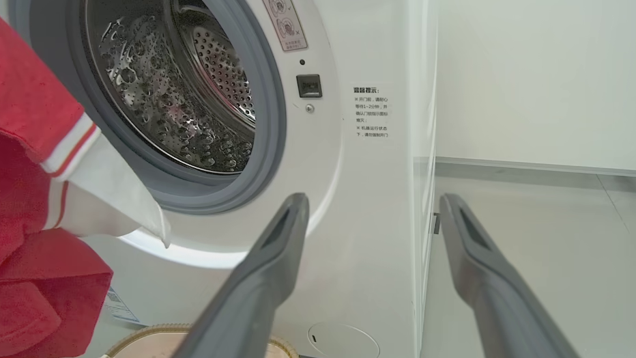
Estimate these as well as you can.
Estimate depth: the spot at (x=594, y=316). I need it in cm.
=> about 52.0 centimetres
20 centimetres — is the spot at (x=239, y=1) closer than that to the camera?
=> no
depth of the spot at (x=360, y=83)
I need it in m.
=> about 0.279 metres
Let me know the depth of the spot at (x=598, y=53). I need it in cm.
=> about 64.2 centimetres
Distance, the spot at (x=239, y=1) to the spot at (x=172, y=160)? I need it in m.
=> about 0.299 metres
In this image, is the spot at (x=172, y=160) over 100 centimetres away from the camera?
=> no
